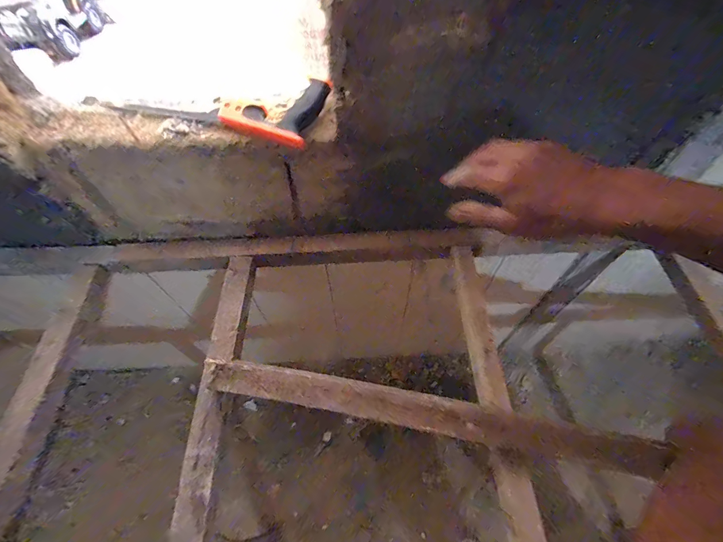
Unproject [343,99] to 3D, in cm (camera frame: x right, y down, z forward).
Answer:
(-2.5, -24.2, 48.4)

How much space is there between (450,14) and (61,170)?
0.64m

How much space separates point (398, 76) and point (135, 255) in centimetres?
58.5

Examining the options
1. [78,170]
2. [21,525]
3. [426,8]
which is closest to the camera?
[426,8]

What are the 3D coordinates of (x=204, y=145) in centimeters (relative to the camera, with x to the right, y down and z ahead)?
(-24.3, -19.4, 53.1)

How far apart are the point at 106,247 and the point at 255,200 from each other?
12.02 inches

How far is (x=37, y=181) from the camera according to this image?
22.36 inches

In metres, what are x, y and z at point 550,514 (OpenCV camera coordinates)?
(0.239, 0.309, 0.435)

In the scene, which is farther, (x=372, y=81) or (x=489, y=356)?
(x=489, y=356)

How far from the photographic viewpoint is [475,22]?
415mm

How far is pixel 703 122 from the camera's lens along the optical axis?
51.7 centimetres

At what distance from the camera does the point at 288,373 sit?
1.571 feet

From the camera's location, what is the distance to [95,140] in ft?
1.72

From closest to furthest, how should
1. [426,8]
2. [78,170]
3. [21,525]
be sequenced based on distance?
[426,8] → [21,525] → [78,170]

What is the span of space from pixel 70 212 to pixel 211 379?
0.43m

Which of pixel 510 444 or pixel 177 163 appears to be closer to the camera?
pixel 510 444

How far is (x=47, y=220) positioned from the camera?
0.62 metres

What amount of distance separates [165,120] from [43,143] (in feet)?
0.60

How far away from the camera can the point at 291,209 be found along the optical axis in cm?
65.6

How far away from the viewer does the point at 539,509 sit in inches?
17.21

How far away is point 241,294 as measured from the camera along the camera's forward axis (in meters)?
0.61

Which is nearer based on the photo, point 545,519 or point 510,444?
point 545,519

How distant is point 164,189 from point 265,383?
1.339 ft
